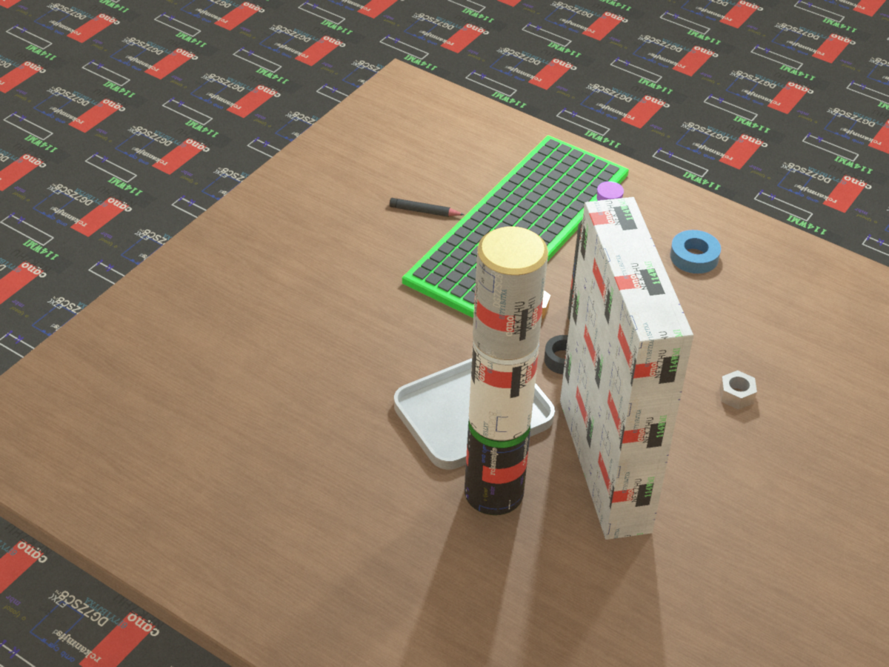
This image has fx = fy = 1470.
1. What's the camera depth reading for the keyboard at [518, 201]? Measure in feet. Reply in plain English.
The estimated depth of the keyboard at [518, 201] from the camera is 6.4 ft.
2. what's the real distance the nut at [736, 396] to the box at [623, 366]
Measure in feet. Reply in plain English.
The real-world distance between the nut at [736, 396] and the box at [623, 366] is approximately 1.1 ft.
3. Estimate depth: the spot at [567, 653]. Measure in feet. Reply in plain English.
The distance from the camera to the spot at [567, 653] comes out to 4.9 ft.
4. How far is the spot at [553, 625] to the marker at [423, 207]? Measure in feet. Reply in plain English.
The vector from the spot at [553, 625] to the marker at [423, 207] has a length of 2.2 ft.
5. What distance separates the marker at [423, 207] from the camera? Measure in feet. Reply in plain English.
The marker at [423, 207] has a depth from the camera of 6.4 ft.
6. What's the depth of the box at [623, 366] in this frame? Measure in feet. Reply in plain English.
The distance from the camera to the box at [623, 366] comes out to 4.7 ft.
